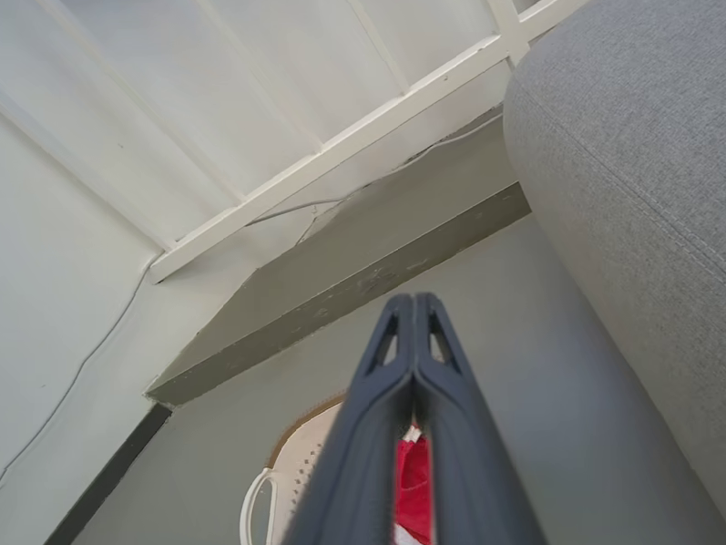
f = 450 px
closest to lens, pixel (696, 169) or pixel (39, 54) - pixel (696, 169)
pixel (620, 134)/pixel (387, 199) closer to camera - pixel (620, 134)
pixel (387, 199) → pixel (246, 368) length - 479 mm
distance camera to pixel (25, 486) - 887 mm
depth to pixel (246, 368) - 981 mm
pixel (91, 162) range from camera - 897 mm
